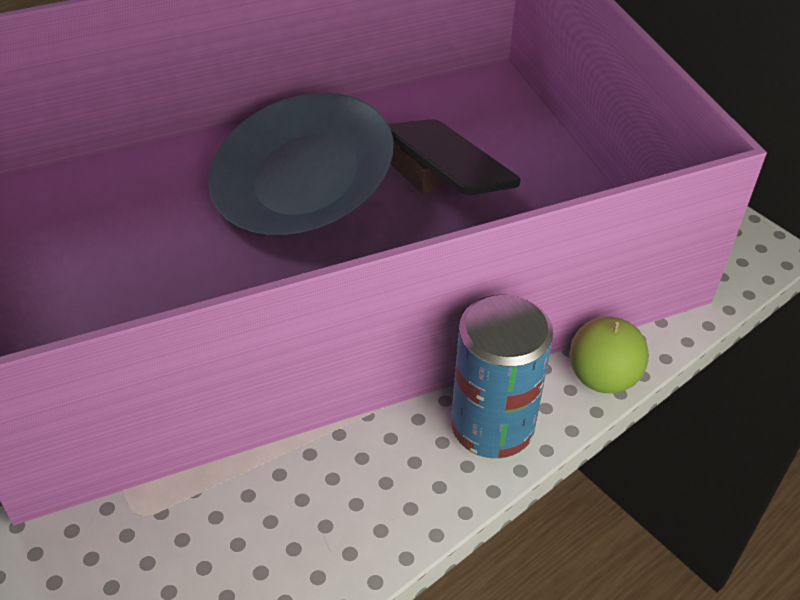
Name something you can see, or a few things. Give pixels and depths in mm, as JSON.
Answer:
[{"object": "can", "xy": [500, 375], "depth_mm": 696}]

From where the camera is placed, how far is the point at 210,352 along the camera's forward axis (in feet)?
2.24

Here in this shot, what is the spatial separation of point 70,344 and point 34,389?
43mm

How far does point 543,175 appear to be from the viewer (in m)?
1.00

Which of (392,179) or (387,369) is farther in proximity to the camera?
(392,179)

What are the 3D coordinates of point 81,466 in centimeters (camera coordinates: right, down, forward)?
(-22.6, 11.8, 71.4)

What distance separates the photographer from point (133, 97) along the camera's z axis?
979 mm

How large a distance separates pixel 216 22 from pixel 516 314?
44.7cm

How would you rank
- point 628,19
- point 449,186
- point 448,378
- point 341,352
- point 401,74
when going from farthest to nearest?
point 401,74 > point 449,186 > point 628,19 > point 448,378 > point 341,352

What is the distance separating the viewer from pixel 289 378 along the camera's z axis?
734mm

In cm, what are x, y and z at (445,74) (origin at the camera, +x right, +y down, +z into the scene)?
(5.0, -24.8, 110.9)

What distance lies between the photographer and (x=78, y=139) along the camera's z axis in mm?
989

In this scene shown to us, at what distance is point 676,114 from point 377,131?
0.28 meters

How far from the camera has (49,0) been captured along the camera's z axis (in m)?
2.85

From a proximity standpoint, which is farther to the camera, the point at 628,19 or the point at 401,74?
the point at 401,74

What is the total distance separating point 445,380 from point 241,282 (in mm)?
210

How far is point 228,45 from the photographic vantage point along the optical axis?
0.98m

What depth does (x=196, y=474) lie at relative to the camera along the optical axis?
2.502ft
